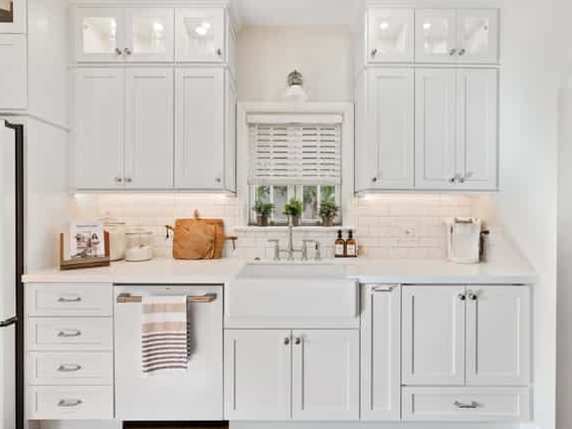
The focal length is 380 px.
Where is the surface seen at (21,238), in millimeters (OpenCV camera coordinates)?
(-1505, 137, 2218)

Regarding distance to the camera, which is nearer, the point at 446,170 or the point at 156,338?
the point at 156,338

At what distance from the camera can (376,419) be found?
2208 millimetres

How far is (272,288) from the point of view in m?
2.17

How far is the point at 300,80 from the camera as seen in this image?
287 cm

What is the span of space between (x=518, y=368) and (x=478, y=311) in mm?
403

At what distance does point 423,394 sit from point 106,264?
2137 mm

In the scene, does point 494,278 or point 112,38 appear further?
point 112,38

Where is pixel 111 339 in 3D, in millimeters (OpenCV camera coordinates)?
(-994, 709, 2203)

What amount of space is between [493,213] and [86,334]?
2700 mm

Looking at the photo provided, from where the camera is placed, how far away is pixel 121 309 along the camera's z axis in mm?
2201

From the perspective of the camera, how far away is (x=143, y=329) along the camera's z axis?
2.12 meters

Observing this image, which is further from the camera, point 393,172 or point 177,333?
point 393,172

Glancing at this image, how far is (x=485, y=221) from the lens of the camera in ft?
8.98

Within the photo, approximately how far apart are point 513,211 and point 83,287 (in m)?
2.63

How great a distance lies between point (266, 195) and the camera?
307 cm

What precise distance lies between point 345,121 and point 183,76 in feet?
3.96

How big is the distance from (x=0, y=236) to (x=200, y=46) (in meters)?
1.71

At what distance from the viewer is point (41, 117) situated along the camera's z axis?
2326 mm

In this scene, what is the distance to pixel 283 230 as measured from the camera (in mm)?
2966

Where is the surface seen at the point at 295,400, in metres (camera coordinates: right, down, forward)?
(0.05, 1.07, 2.20)
